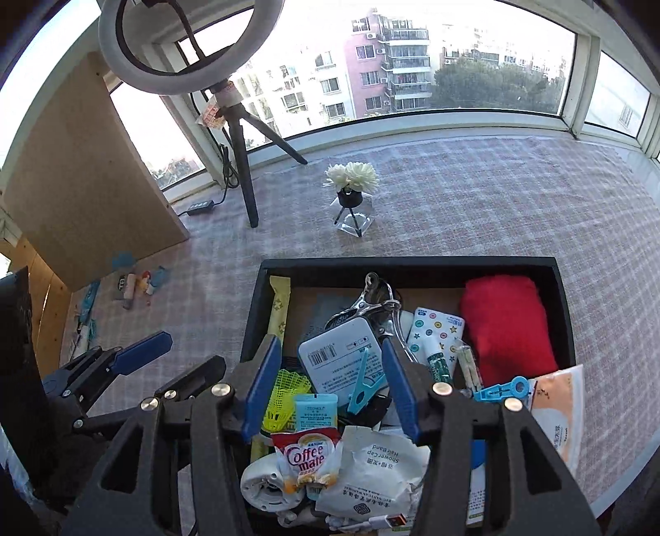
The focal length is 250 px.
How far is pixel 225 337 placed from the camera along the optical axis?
0.993ft

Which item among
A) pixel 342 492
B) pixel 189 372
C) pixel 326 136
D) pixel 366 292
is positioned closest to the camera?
pixel 189 372

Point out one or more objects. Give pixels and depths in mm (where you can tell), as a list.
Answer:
- red cloth [507, 326]: 194 mm
- white tin [342, 359]: 204 mm
- black box [412, 264]: 243 mm
- checked bench [516, 193]: 311 mm
- Coffee-mate sachet [307, 458]: 165 mm
- orange-and-white sachet [556, 413]

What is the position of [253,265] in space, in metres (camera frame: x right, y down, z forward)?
(-0.108, -0.014, 0.346)

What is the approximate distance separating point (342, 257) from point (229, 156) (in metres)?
0.349

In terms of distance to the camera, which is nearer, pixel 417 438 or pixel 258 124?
pixel 417 438

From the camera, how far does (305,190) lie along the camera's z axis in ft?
1.295

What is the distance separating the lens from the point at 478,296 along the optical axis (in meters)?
0.222

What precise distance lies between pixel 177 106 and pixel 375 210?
360 millimetres

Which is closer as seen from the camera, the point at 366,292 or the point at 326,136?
the point at 366,292

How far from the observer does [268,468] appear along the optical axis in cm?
16.6

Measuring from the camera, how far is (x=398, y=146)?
1.325ft

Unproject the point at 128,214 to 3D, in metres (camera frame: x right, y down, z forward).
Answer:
(-0.363, -0.110, 0.340)

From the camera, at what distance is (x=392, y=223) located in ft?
1.084

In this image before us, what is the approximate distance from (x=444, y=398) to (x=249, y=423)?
0.062m

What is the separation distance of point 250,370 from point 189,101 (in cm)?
43.2

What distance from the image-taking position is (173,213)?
14.73 inches

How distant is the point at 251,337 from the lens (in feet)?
0.808
